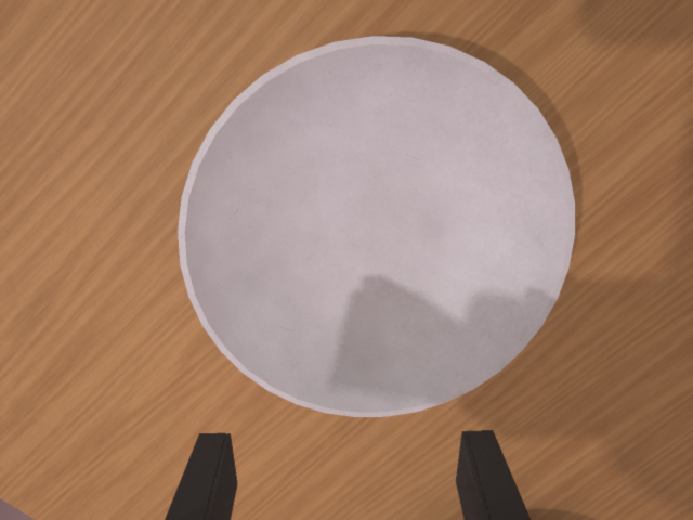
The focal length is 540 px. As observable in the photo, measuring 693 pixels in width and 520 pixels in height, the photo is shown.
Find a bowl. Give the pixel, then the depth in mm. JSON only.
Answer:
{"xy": [376, 226], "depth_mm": 283}

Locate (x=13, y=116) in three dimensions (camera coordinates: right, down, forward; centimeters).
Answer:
(-15.8, -6.8, 25.7)

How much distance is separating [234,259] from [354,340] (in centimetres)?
7.9

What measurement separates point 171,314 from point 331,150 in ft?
0.41

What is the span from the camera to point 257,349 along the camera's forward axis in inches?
10.72

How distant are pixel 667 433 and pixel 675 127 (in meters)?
0.20

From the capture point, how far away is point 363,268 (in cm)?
29.1

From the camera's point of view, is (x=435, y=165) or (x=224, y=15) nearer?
(x=224, y=15)

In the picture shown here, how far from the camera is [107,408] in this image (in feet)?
1.03

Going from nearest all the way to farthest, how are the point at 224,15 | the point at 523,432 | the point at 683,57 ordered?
the point at 224,15, the point at 683,57, the point at 523,432

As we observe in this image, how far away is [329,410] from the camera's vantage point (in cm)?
27.4

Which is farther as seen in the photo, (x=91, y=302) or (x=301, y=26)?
(x=91, y=302)

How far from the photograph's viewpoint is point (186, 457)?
32.9cm

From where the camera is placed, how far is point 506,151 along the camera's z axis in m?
0.26

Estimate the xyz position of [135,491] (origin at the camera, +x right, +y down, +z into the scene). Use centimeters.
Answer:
(-13.0, 14.3, 33.5)

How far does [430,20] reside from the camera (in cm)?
25.5

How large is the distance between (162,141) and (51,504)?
239 millimetres

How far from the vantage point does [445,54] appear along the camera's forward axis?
0.22 meters
